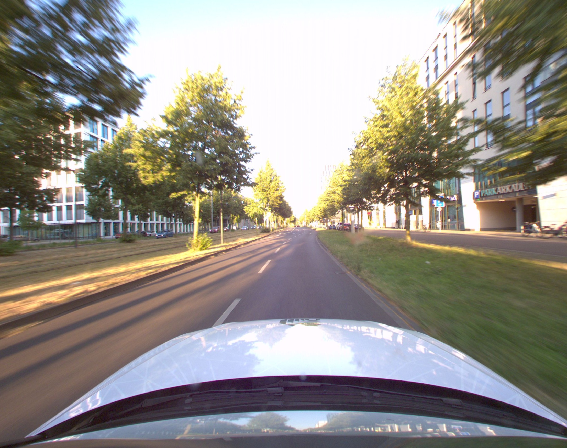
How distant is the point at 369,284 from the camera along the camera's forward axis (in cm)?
612

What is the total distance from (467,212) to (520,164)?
2609 centimetres

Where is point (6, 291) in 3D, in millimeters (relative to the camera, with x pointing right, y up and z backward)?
(-6211, -1499, -5926)

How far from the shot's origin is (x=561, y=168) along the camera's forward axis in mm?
4403

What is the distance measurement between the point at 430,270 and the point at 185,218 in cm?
5746

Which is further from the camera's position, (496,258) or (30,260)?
(30,260)

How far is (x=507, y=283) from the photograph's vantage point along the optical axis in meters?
4.98

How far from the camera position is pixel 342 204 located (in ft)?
102

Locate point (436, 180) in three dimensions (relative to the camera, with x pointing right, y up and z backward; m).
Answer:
(8.66, 2.43, -13.56)

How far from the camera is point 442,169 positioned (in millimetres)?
11049

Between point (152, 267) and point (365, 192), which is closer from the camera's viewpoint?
point (152, 267)

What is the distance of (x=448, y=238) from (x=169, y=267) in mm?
19357

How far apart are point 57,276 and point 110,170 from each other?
59.1 feet

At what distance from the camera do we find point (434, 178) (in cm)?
1221

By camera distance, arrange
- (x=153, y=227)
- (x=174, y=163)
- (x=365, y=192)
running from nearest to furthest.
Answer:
1. (x=174, y=163)
2. (x=365, y=192)
3. (x=153, y=227)

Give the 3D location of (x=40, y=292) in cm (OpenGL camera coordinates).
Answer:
(-511, -143, -553)

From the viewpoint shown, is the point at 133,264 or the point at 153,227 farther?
the point at 153,227

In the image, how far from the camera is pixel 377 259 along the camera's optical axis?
939 centimetres

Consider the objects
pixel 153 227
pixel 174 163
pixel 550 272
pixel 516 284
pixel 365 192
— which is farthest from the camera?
pixel 153 227

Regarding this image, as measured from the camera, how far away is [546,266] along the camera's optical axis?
6152mm

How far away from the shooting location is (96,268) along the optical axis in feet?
29.7

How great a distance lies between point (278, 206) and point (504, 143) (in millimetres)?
47015

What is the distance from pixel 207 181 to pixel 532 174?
12443 mm
